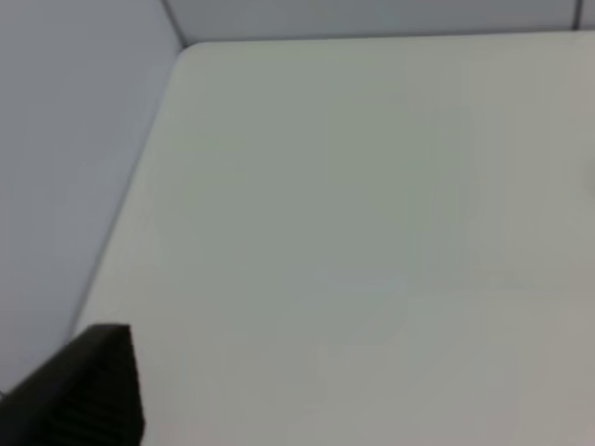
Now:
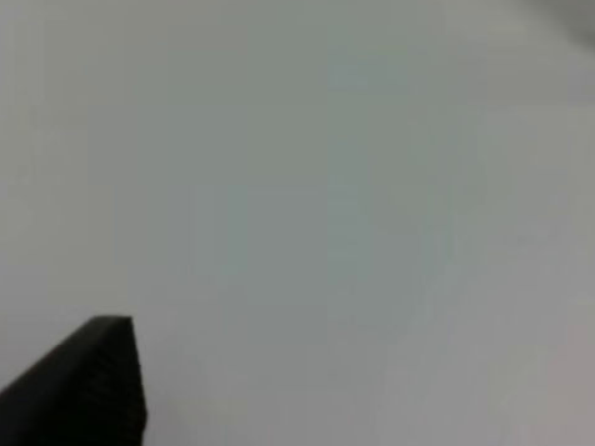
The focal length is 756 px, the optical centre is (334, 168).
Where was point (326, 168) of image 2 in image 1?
[461, 376]
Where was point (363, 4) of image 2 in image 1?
[485, 212]
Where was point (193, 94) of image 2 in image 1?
[350, 302]
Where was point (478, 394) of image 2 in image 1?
out of view
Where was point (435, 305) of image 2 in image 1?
out of view
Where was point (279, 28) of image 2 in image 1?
[416, 236]
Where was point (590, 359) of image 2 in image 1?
out of view
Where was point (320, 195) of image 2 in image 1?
[458, 403]
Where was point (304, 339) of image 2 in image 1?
out of view
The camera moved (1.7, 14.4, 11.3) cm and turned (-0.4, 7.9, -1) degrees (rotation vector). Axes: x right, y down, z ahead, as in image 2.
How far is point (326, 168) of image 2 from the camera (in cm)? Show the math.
Match in image 1: (461, 376)
Lens distortion: small
Without the rotation = (461, 376) rotated by (0.4, -7.9, 1) degrees = (352, 369)
Disparity in y = 369 - 168 = 201 px
Pixels from centre = 369 - 168 = 201 px
Depth = (focal length * move down - pixels from centre * move ahead) / disparity = (756 * 14.4 - 201 * 11.3) / 201 = (10886.4 - 2271.3) / 201 = 8615.1 / 201 = 42.9 cm
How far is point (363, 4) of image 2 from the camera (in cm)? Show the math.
Match in image 1: (485, 212)
Lens distortion: small
Without the rotation = (485, 212) rotated by (0.4, -7.9, 1) degrees = (378, 208)
Disparity in y = 208 - 4 = 204 px
Pixels from centre = 208 - 168 = 40 px
Depth = (focal length * move down - pixels from centre * move ahead) / disparity = (756 * 14.4 - 40 * 11.3) / 204 = (10886.4 - 452) / 204 = 10434.4 / 204 = 51.1 cm
